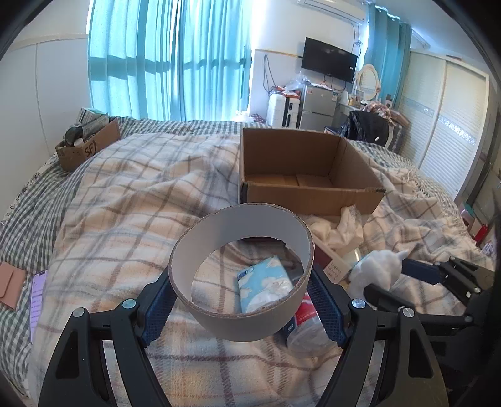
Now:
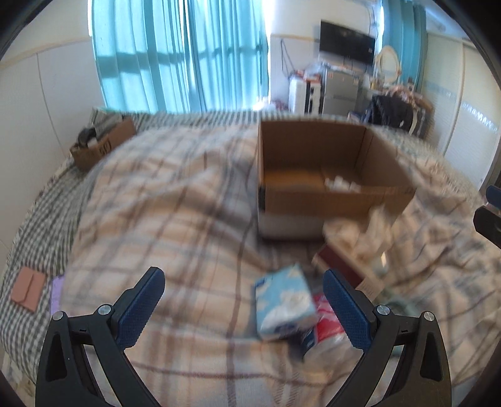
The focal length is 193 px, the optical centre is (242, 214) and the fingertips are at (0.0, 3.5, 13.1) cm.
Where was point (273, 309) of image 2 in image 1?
[256, 294]
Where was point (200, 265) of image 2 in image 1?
[185, 255]
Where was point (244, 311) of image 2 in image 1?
[229, 300]
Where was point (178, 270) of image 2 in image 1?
[165, 259]
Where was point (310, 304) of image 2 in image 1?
[290, 287]
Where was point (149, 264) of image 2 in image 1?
[138, 254]
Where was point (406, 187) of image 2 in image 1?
[377, 187]
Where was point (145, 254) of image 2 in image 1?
[133, 245]
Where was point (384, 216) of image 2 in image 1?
[355, 214]
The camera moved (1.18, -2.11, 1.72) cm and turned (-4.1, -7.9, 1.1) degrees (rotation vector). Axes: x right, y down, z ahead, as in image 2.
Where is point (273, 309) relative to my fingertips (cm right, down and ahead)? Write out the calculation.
Same point in image 1: (256, 294)
Lens distortion: too large to triangulate
Estimated depth ≈ 15.7 cm
Right of the camera ≈ 2.8 cm
Down from the camera ≈ 8.5 cm
Offset = (right, down, depth) - fingertips = (2.8, 8.5, 15.7) - (0.0, 3.5, 13.1) = (2.8, 5.0, 2.6) cm
If I closed now, would that point be between the fingertips? no
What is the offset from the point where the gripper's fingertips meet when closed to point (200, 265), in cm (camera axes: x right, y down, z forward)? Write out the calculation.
Same point in image 1: (185, 255)
Lens distortion: small
With the camera's turn undone = (185, 255) rotated by (4.1, 7.9, -1.1) degrees = (214, 241)
Shift in y = 241 - 265 = -24 px
Pixels from centre = 241 - 214 = 27 px
Depth = (focal length × move down - pixels from centre × move ahead) / shift = (193 × (-2.11) - 27 × 1.72) / (-24) = (-407.23 - 46.44) / (-24) = -453.67 / (-24) = 18.9 cm
Right of the camera ≈ -4.3 cm
Down from the camera ≈ 5.2 cm
Offset = (right, down, depth) - fingertips = (-4.3, 5.2, 18.9) - (0.0, 3.5, 13.1) = (-4.3, 1.7, 5.8) cm
If I closed now, would that point be between the fingertips? no
